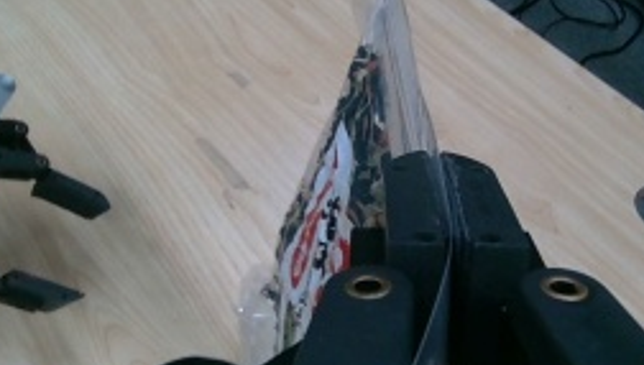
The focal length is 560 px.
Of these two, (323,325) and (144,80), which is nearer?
(323,325)

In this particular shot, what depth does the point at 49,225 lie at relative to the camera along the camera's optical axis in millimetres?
400

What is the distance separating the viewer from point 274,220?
0.40 meters

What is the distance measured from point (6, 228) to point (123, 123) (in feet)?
0.36

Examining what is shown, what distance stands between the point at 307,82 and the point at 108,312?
239 mm

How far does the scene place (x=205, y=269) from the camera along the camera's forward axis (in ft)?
1.25

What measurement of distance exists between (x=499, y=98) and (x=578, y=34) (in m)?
1.18

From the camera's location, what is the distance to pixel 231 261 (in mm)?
384

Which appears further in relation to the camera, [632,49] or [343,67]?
[632,49]

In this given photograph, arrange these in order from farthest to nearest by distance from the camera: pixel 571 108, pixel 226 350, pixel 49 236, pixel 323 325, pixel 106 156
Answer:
pixel 571 108, pixel 106 156, pixel 49 236, pixel 226 350, pixel 323 325

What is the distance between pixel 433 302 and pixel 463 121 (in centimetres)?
40.1

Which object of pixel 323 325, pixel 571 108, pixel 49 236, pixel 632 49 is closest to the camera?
pixel 323 325

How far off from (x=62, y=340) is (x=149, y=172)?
0.13 metres

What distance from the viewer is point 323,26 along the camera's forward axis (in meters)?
0.53

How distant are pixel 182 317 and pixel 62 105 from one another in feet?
0.70

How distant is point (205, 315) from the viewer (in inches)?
14.25

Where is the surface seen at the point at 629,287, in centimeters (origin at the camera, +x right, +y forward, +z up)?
(21.9, 37.3, -7.5)

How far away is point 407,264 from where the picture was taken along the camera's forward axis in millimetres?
80

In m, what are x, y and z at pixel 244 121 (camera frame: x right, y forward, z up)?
(-0.061, 0.457, 0.050)

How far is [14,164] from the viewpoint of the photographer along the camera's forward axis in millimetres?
323

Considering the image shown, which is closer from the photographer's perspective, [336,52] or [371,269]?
[371,269]

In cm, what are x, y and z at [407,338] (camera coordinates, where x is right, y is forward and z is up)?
(1.0, 6.3, -1.8)

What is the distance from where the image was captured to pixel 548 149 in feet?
1.46
